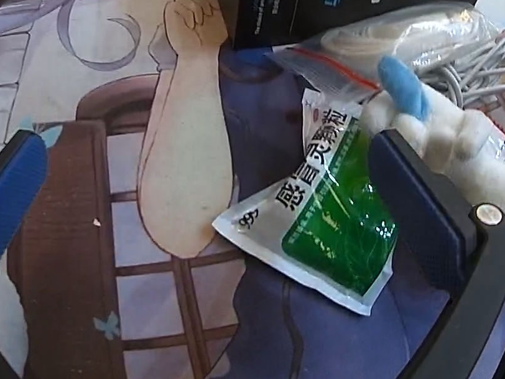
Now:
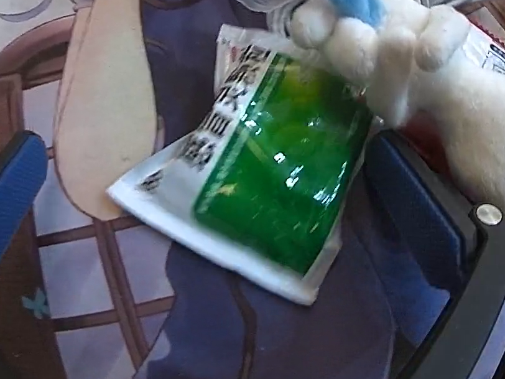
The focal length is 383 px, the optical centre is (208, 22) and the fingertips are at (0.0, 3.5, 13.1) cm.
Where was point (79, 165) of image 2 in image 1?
[161, 210]
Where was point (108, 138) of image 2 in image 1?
[188, 190]
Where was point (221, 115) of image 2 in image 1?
[311, 167]
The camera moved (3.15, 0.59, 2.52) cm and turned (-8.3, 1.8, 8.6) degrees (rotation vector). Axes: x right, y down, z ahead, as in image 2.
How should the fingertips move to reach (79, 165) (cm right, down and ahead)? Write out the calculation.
In image 1: (161, 210)
Lens distortion: too large to triangulate
Depth ≈ 12.1 cm
Right of the camera ≈ -4.5 cm
Down from the camera ≈ 5.0 cm
Offset = (right, down, depth) - fingertips = (-4.5, 5.0, 12.1) - (0.0, 3.5, 13.1) = (-4.5, 1.5, -1.0) cm
If I closed now, would that point be between the fingertips? maybe
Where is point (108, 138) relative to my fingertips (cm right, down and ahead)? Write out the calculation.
In image 1: (188, 190)
Lens distortion: too large to triangulate
Depth ≈ 12.7 cm
Right of the camera ≈ -3.5 cm
Down from the camera ≈ 4.1 cm
Offset = (right, down, depth) - fingertips = (-3.5, 4.1, 12.7) - (0.0, 3.5, 13.1) = (-3.5, 0.6, -0.4) cm
If I closed now, would that point be between the fingertips? maybe
